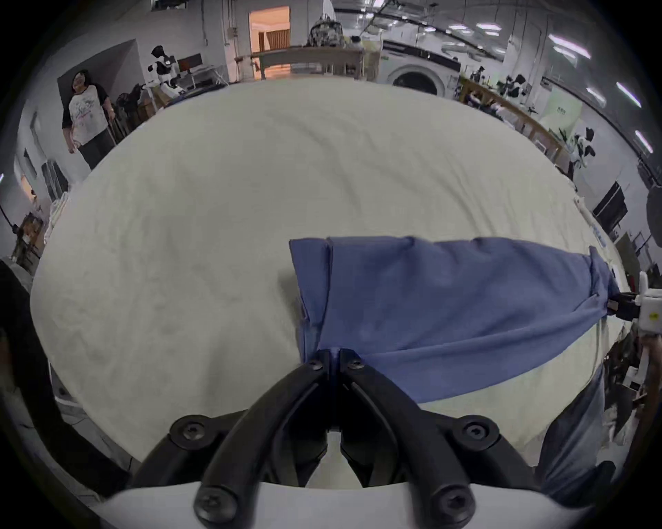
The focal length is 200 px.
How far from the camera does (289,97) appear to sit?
36.8cm
